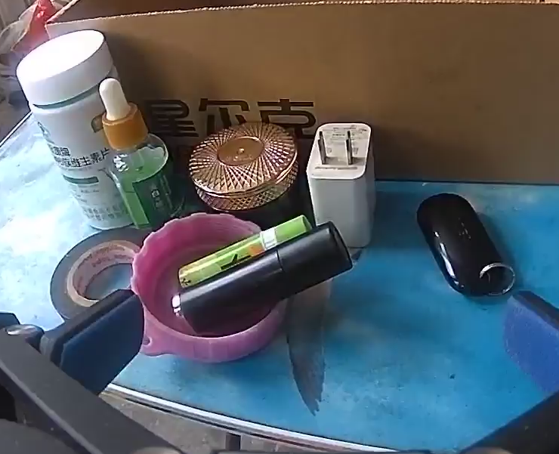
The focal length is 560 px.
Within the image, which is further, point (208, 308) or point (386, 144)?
point (386, 144)

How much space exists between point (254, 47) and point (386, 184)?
0.110m

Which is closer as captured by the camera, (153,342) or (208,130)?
(153,342)

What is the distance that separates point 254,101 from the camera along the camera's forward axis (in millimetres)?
303

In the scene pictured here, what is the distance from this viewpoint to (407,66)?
0.264 m

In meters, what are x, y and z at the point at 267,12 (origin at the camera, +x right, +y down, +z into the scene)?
(-0.007, -0.103, 0.260)

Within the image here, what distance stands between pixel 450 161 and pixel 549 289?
9.2 centimetres

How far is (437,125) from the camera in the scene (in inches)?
11.24

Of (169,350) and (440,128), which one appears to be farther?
(440,128)

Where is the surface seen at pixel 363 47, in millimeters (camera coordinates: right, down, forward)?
(40, -86, 262)

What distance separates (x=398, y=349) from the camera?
0.246m

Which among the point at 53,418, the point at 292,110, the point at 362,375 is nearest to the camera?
the point at 53,418

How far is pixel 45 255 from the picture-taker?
331 millimetres

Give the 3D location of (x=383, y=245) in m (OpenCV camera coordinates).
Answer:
(0.054, 0.010, 0.292)

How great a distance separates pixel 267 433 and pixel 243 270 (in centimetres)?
7.2

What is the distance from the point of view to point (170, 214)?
0.303 metres

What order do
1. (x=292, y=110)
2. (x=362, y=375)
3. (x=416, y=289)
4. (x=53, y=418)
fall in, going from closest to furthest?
(x=53, y=418) → (x=362, y=375) → (x=416, y=289) → (x=292, y=110)

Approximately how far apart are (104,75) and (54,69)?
1.08 inches

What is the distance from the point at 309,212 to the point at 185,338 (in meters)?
0.106

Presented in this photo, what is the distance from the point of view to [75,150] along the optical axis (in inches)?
11.49

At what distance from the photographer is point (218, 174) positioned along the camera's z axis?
283mm

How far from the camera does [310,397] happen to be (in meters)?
0.238

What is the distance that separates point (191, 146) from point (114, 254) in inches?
3.25
